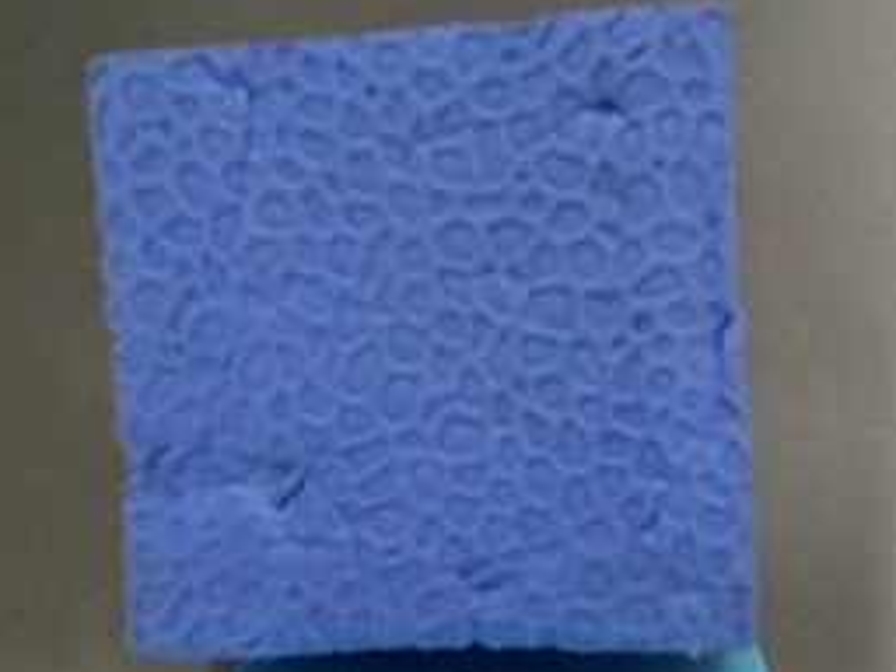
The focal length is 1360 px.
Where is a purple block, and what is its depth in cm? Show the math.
Location: (425, 285)
Edge pixels: (116, 355), (739, 326)
Apparent size = √((739 - 116)² + (355 - 326)²) = 624 px
Physical size ≈ 6.0 cm
Distance from the camera = focal length · physical size / apparent size = 1360 · 6.0 / 624 = 13.1 cm
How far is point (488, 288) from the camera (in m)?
0.126
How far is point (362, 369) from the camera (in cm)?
12.8
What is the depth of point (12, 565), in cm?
20.1
